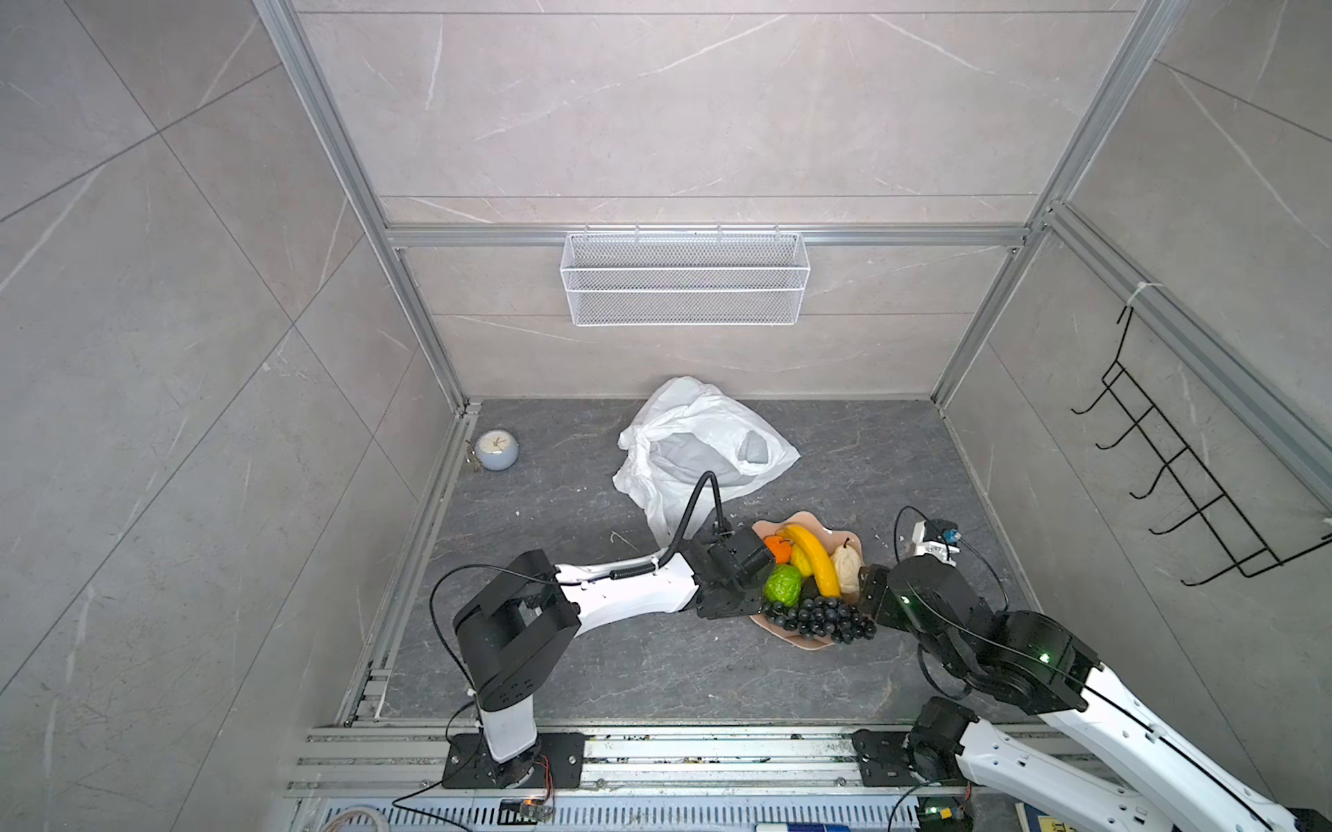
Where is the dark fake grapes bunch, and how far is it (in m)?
(836, 620), 0.791 m
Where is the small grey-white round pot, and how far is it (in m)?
(496, 449), 1.081 m
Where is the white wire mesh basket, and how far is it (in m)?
(769, 285), 0.896 m
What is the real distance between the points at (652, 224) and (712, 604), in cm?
67.3
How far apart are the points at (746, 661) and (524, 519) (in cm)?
50.7
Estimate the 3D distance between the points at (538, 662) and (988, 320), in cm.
108.6
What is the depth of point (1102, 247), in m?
0.781
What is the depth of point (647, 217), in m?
0.921
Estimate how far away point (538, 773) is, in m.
0.734
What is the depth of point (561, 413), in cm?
120.6
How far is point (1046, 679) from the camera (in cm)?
44.9
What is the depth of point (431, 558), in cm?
97.0
